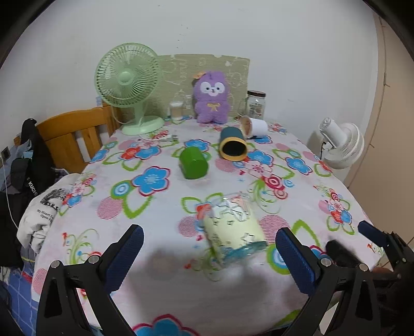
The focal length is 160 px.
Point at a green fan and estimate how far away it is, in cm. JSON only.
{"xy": [128, 88], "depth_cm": 37.0}
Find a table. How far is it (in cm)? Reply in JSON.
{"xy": [155, 284], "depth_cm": 16.0}
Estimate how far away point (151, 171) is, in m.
0.339
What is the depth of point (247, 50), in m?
0.488
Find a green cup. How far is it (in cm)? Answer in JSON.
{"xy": [194, 164], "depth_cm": 29.9}
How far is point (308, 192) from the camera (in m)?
0.298
